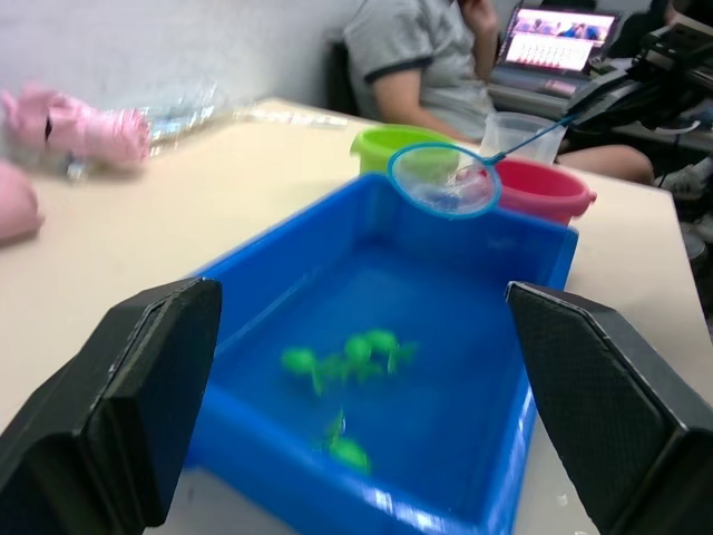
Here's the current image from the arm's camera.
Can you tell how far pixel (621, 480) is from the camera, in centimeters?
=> 6.5 cm
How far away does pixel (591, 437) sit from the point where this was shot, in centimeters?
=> 7.1 cm
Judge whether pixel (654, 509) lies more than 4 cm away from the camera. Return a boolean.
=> true
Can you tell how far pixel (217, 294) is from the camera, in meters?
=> 0.097 m
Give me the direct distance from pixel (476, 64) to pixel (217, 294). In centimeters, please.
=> 136.4 cm
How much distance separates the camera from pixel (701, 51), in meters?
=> 0.285 m
